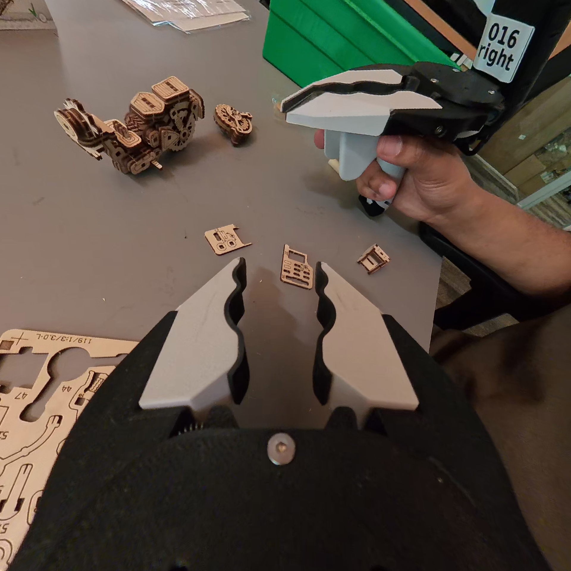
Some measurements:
depth of the spot at pixel <19, 429>
Give it in centimetres. Use a full sentence.
The z-distance from the camera to the spot at pixel <19, 429> is 10.2 cm.
Tell me the distance from the viewpoint to the spot at pixel <409, 290>. Give it in centimetres. Use a full sentence.
The camera's distance to the spot at pixel <409, 290> comes out to 25.4 cm.
What's the z-distance of the spot at pixel <355, 259> from the camera, in centimetres? Use a full sentence.
The z-distance from the camera to the spot at pixel <355, 259> is 24.2 cm.
Has the spot at pixel <191, 168> got more than 30 cm of space between it and the camera? Return a boolean.
false
From where the camera sits, does the spot at pixel <187, 64> lie nearer than the spot at pixel <71, 96>? Return a boolean.
false
Give me the range from the camera to the spot at pixel <136, 157>. Give it in centimetres. Use a full sentence.
The range from the camera to the spot at pixel <136, 157> is 17.0 cm.
